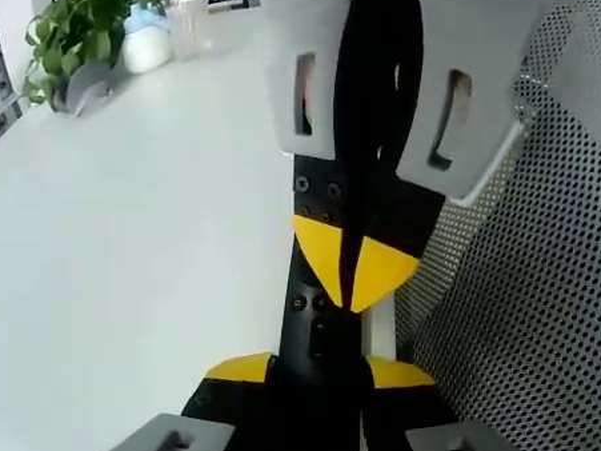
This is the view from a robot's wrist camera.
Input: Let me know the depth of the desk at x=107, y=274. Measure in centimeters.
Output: Maybe 17.7 centimeters.
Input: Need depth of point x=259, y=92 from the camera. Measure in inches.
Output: Approximately 13.0 inches.
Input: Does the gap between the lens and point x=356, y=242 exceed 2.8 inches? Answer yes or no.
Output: Yes
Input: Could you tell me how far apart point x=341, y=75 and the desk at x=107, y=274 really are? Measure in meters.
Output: Best guess: 0.209 meters.
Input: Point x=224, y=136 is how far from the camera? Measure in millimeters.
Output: The depth is 270 millimeters.
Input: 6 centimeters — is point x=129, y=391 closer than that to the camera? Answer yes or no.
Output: No
